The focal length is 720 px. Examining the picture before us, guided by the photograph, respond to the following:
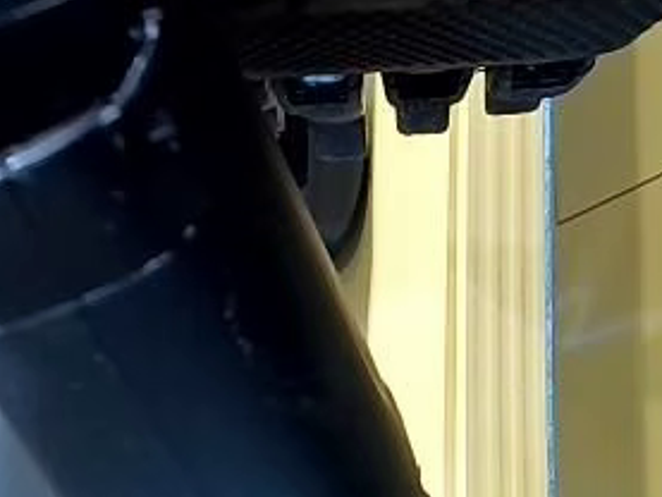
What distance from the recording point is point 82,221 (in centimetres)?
5.2

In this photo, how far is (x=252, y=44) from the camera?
0.069 metres

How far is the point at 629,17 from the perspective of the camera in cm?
6.8

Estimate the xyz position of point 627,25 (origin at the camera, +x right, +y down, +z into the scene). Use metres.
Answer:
(0.028, -0.021, 0.069)

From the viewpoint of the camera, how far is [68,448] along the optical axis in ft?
0.196

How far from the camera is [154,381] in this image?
0.189 ft

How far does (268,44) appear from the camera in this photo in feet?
0.228

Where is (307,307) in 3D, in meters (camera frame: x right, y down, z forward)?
(-0.002, 0.005, 0.062)

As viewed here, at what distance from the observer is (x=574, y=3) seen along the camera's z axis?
2.55 inches

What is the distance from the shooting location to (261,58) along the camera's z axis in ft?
0.237

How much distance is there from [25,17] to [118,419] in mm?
31

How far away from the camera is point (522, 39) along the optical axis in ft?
0.236

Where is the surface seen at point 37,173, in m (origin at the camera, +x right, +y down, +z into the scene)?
(-0.020, -0.005, 0.051)
